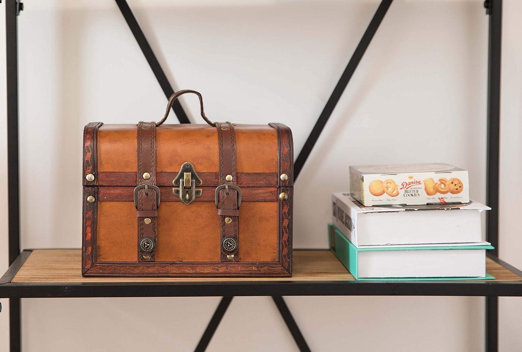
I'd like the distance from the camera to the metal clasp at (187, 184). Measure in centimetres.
100.1 centimetres
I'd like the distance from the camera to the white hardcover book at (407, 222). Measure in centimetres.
101.8 centimetres
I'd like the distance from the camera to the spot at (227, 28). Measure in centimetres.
123.4 centimetres
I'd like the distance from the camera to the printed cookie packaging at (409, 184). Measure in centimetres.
102.6 centimetres
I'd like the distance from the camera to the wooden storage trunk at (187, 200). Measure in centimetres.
100.4 centimetres
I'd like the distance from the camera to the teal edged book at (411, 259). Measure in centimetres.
102.5 centimetres
